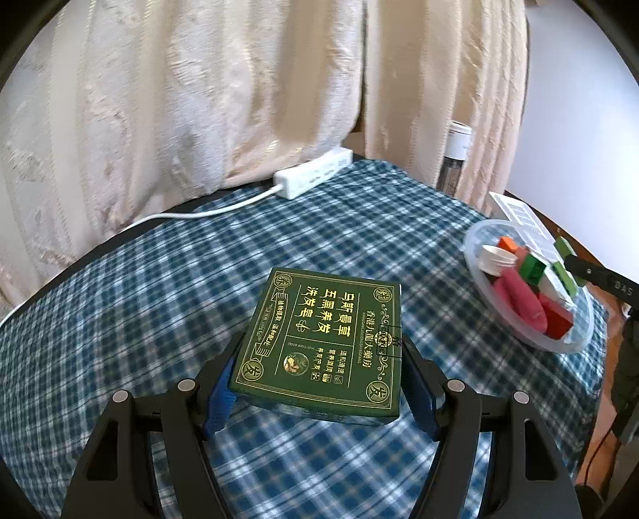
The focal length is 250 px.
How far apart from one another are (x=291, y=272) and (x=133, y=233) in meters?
0.38

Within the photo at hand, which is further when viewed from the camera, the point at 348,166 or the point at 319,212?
the point at 348,166

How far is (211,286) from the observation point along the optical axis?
254mm

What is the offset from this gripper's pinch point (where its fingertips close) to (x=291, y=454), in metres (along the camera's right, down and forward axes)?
(-0.021, 0.096, 0.008)

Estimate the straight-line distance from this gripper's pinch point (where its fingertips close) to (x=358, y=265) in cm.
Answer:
15.6

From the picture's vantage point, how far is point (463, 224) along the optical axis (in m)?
0.34

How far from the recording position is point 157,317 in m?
0.22

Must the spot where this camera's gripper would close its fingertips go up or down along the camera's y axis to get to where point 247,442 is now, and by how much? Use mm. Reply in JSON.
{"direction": "down", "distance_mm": 91}

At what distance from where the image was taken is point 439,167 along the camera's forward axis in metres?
0.54

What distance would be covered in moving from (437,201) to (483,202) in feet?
3.32

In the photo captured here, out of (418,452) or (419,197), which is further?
(419,197)

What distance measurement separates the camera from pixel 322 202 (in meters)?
0.38

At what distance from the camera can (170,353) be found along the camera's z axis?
0.19 m

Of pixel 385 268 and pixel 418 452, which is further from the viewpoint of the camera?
pixel 385 268

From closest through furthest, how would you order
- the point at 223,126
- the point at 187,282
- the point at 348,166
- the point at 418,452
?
the point at 418,452 < the point at 187,282 < the point at 223,126 < the point at 348,166

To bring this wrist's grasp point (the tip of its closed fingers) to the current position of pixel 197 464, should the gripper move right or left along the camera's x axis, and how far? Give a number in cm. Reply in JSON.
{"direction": "left", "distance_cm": 3.0}

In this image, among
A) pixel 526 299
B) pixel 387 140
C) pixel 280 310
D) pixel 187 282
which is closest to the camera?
pixel 280 310

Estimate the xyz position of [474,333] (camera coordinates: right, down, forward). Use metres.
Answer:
(0.153, 0.062, 0.205)

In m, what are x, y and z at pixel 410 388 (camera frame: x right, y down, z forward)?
(0.036, 0.047, 0.085)

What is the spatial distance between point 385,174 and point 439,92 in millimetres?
248

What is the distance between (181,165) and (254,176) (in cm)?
12.9

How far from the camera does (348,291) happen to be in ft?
0.37

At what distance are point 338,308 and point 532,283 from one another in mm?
274

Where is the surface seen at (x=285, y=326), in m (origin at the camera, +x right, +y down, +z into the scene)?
(-0.015, 0.023, 0.100)

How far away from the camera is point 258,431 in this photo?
15.0 cm

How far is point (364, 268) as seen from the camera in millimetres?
271

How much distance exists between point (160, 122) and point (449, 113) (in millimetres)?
568
